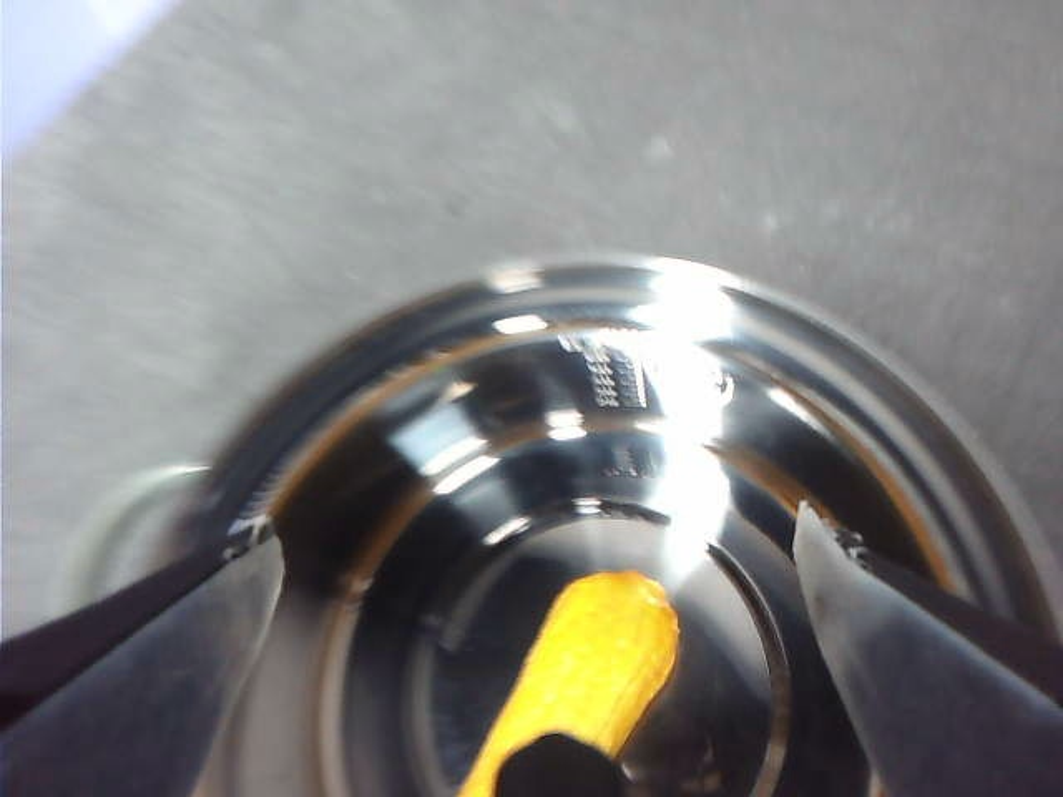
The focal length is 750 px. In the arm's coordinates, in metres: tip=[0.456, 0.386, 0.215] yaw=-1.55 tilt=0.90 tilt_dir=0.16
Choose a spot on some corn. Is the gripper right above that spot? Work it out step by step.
Corn: pixel (598, 656)
Going straight down, the gripper lands at: (599, 656)
Gap right in the image ≈ 0.000 m
Gap up in the image ≈ 0.000 m
Image right, in the arm's axes = (cos(yaw), sin(yaw)) = (cos(-1.55), sin(-1.55)) = (0.021, -1.000)
Image up, in the arm's axes = (-sin(yaw), cos(yaw)) = (1.000, 0.021)
Move = gap right × image right + gap up × image up = 0.000 × (0.021, -1.000) + 0.000 × (1.000, 0.021) = (0.000, 0.000) m
Target = tip + move = (0.456, 0.386) + (0.000, 0.000) = (0.456, 0.386) m
Distance to move = √(0.000² + 0.000²) = 0.000 m
Lined up (within 0.02 m)? 0.000 < 0.02, so yes
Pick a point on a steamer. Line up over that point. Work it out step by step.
Steamer: pixel (663, 299)
Going straight down, the gripper lands at: (599, 656)
Gap right in the image ≈ 0.027 m
Gap up in the image ≈ 0.091 m
Image right, in the arm's axes = (cos(yaw), sin(yaw)) = (cos(-1.55), sin(-1.55)) = (0.021, -1.000)
Image up, in the arm's axes = (-sin(yaw), cos(yaw)) = (1.000, 0.021)
Move = gap right × image right + gap up × image up = 0.027 × (0.021, -1.000) + 0.091 × (1.000, 0.021) = (0.092, -0.025) m
Target = tip + move = (0.456, 0.386) + (0.092, -0.025) = (0.548, 0.361) m
Distance to move = √(0.092² + (-0.025)²) = 0.095 m
Already lined up (within 0.02 m)? 0.095 ≥ 0.02, so no
